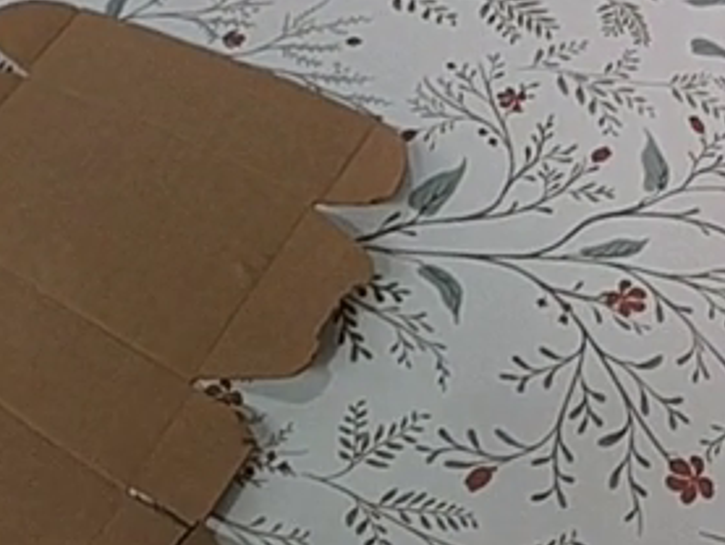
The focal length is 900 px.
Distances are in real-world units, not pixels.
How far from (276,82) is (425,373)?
15.6 centimetres

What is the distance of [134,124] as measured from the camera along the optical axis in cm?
40.0

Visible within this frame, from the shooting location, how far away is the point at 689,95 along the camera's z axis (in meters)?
0.390

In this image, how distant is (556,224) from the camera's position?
0.364 metres

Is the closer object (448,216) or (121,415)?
(121,415)

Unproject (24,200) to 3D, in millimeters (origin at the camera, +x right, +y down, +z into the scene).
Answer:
(-153, -34, 386)

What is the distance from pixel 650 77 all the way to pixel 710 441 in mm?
172

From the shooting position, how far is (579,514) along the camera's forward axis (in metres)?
0.309

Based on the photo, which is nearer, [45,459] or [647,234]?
[45,459]

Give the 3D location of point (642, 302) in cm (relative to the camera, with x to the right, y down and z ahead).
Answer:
(11.2, 1.1, 34.5)

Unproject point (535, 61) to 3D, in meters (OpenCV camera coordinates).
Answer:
(0.081, -0.098, 0.403)

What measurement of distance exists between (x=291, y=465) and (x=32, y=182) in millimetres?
181

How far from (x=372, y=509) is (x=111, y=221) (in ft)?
0.552

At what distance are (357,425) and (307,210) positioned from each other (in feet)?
0.310

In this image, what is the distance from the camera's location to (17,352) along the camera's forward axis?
1.150ft

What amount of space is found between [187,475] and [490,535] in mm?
114

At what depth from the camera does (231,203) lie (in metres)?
0.376

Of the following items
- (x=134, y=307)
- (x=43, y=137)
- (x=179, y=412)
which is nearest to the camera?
(x=179, y=412)

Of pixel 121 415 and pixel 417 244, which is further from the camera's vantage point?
pixel 417 244

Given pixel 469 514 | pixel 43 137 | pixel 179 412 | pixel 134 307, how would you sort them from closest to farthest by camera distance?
pixel 469 514 < pixel 179 412 < pixel 134 307 < pixel 43 137

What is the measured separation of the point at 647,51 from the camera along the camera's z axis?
403 mm

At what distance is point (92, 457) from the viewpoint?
327 millimetres

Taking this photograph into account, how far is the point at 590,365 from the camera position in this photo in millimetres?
335
